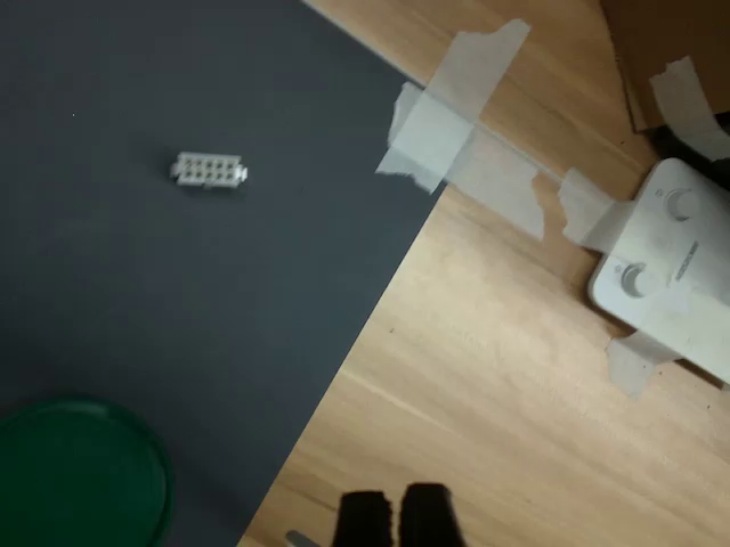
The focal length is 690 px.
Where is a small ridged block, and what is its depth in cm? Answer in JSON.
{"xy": [211, 171], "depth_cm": 28.8}
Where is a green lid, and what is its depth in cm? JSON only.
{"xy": [74, 472], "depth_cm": 30.4}
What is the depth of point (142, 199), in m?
0.306
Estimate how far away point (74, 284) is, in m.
0.302
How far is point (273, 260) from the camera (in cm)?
32.0
